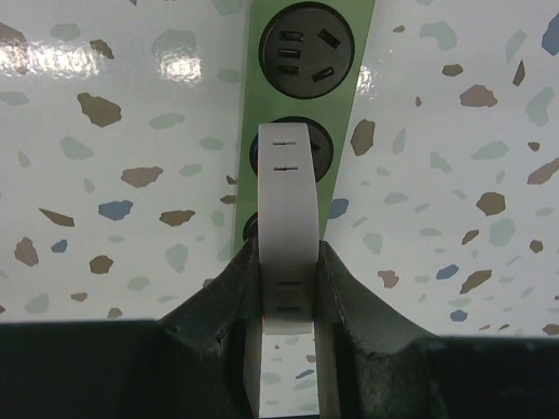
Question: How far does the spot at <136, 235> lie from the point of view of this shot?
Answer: 24 centimeters

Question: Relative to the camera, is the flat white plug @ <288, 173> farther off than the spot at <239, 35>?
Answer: no

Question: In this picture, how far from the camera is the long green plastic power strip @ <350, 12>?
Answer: 15 centimeters

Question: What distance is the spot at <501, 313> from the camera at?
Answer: 32 centimeters

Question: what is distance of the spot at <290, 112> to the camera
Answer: 18 centimeters

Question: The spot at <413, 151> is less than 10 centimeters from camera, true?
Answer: no

